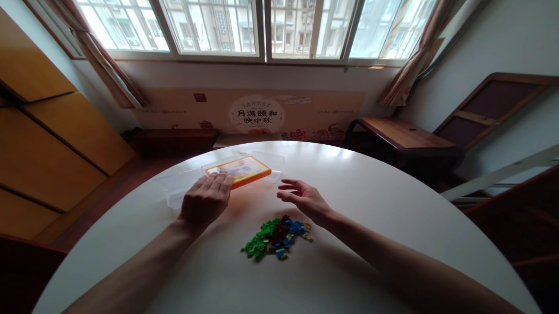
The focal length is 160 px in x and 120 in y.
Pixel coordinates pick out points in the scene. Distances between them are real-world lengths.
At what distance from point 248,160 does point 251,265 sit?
0.927 ft

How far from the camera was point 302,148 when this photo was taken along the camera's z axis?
2.437 m

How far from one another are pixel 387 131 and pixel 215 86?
1.652 m

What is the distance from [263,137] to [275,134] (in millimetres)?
154

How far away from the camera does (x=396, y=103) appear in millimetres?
1774

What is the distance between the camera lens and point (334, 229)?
268 mm

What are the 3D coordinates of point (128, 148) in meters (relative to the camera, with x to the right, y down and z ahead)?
(-1.354, -0.105, 1.506)

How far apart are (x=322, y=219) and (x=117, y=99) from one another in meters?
1.991

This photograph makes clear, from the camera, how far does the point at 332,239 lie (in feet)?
1.000

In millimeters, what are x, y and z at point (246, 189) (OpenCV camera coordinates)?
(-86, 111, 425)

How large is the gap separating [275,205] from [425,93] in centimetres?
204.1

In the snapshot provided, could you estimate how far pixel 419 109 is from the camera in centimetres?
160.2

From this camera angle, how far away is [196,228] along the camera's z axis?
0.278 m

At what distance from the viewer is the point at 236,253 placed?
0.925 ft

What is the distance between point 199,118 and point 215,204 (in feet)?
6.025

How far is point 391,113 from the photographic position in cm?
189.7

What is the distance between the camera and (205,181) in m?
0.326

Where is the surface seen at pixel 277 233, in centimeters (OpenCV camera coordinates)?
(-0.4, 19.6, 30.7)
